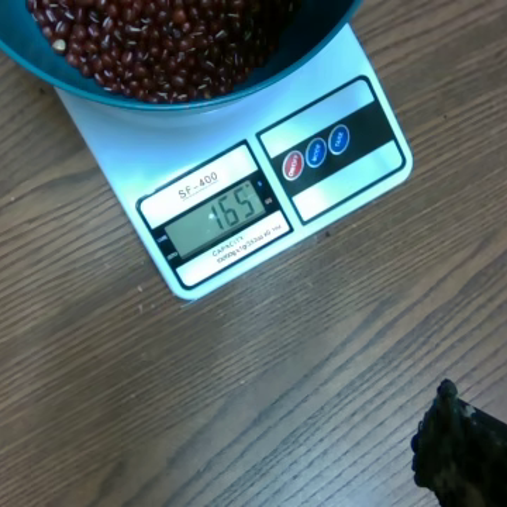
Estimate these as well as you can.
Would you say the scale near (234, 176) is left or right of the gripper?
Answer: right
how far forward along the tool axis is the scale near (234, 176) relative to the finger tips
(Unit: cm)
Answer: ~16 centimetres
